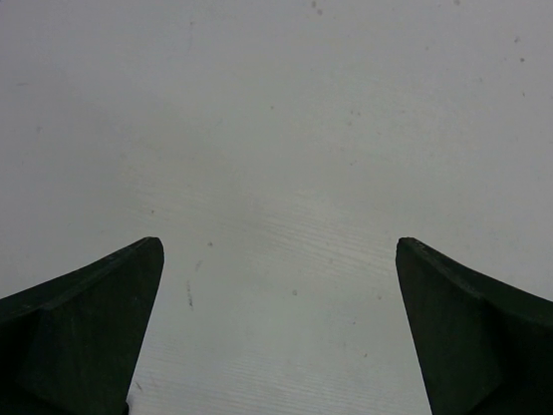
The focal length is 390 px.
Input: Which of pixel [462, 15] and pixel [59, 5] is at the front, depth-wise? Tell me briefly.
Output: Pixel [59, 5] is closer to the camera.
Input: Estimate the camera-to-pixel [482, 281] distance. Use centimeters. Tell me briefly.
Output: About 9.5 centimetres.
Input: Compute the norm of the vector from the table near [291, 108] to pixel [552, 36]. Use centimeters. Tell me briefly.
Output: Roughly 37.8 centimetres.
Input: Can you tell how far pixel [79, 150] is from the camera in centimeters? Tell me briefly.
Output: The depth is 37.0 centimetres.
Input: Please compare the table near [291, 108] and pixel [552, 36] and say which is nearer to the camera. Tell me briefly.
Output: The table near [291, 108], it seems.
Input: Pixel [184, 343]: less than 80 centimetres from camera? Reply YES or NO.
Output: YES
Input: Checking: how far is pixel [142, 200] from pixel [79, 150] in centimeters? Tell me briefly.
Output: 7.6 centimetres
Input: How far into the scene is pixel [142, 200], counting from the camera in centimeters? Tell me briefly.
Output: Depth: 37.0 centimetres.
